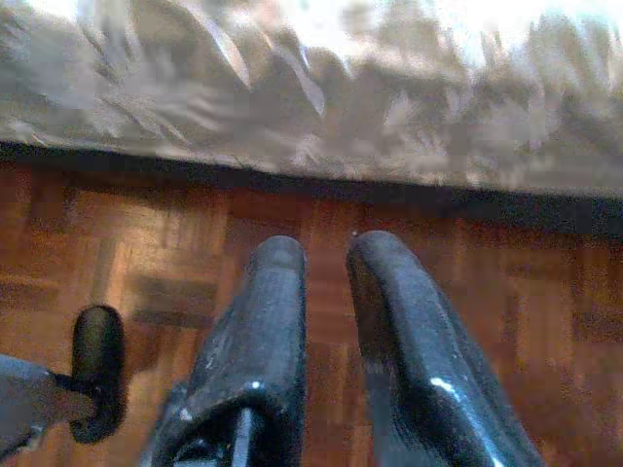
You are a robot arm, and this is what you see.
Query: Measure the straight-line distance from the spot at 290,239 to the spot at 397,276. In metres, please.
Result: 0.027 m
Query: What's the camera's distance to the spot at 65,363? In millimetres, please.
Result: 642 mm
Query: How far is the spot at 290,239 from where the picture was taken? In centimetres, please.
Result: 8.9 cm
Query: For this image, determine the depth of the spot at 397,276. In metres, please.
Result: 0.073 m
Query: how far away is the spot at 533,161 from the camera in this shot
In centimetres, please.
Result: 49.7 cm
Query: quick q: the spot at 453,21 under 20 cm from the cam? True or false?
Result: false
